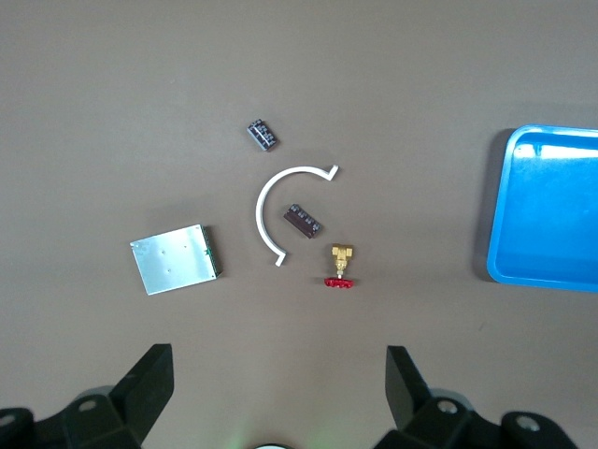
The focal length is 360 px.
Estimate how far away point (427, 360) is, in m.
0.670
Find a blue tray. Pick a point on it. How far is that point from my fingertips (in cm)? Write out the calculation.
Where the fingertips would meet: pixel (279, 365), depth ~ 16.4 cm
Blue tray: pixel (545, 229), depth ~ 62.3 cm
Forward = object depth - fingertip depth = 62.3 - 16.4 = 45.9 cm
Right of the fingertips ~ 43.2 cm
Down from the fingertips ~ -6.0 cm
Total distance = sqrt(forward**2 + right**2 + down**2) = sqrt(45.9**2 + 43.2**2 + (-6.0)**2) = 63.3 cm
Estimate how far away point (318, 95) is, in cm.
60.8
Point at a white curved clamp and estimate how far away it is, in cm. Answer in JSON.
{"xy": [319, 172], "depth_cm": 60.6}
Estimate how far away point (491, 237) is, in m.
0.600
